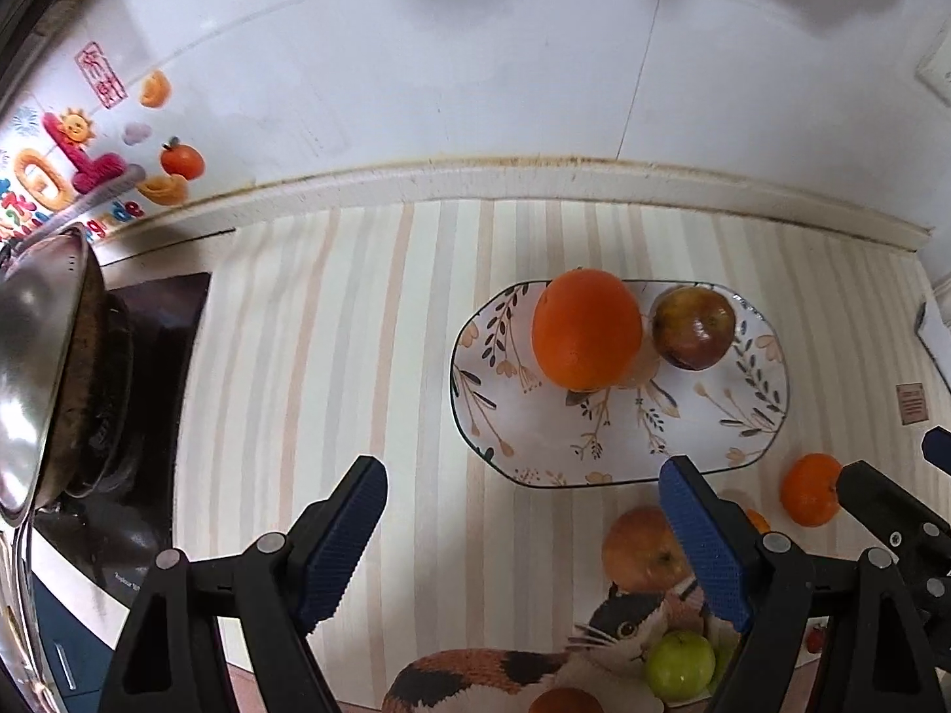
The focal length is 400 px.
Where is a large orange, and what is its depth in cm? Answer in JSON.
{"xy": [585, 317], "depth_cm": 24.9}
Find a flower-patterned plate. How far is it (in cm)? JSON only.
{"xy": [545, 435], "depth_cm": 29.0}
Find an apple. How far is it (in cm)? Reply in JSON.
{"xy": [643, 556], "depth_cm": 21.4}
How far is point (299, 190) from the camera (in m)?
0.338
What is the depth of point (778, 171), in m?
0.328
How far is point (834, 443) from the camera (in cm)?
29.3
